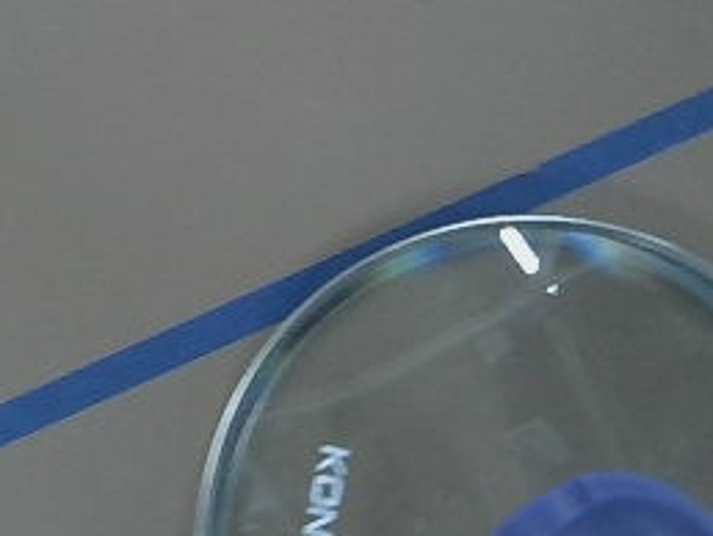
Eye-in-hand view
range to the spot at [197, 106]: 330 millimetres.
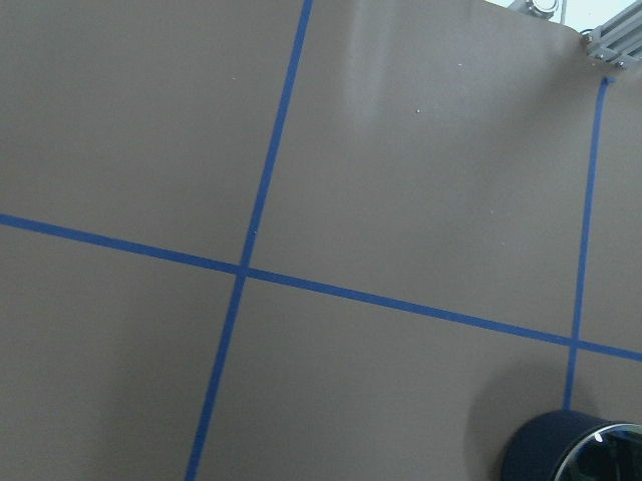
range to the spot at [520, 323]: 544 millimetres.
